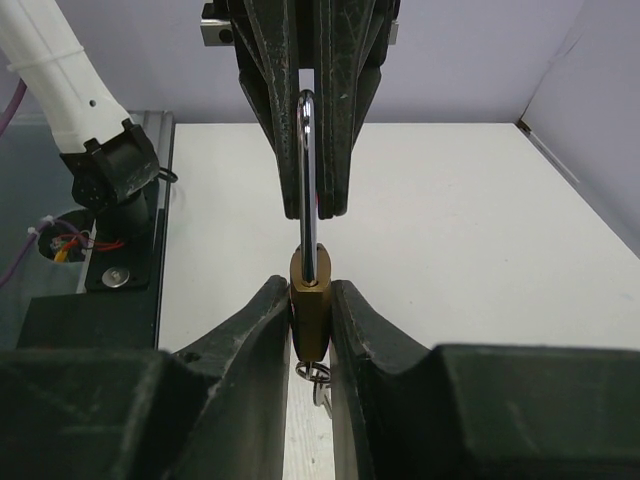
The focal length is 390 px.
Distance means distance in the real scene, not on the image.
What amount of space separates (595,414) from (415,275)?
19.97 inches

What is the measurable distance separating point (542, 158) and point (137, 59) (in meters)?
0.762

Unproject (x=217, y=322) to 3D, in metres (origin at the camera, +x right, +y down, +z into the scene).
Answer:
(-0.113, 0.097, 0.443)

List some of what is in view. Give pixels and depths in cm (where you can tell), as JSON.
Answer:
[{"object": "small metal ring", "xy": [315, 378]}, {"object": "padlock", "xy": [311, 290], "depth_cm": 11.5}]

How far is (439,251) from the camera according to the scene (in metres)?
0.560

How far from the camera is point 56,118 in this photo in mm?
374

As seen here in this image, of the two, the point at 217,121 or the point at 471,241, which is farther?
the point at 217,121

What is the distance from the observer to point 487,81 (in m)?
0.790

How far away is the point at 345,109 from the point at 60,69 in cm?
36.3

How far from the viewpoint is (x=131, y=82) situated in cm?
66.4

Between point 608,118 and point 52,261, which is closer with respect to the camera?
point 52,261

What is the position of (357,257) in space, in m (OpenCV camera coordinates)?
(0.054, 0.028, 0.534)

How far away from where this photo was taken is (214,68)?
672mm

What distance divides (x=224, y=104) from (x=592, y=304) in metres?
0.671

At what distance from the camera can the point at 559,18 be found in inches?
28.11

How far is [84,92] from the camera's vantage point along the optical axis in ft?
1.222

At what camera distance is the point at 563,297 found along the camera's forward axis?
0.529 metres

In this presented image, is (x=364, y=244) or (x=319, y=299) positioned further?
(x=364, y=244)
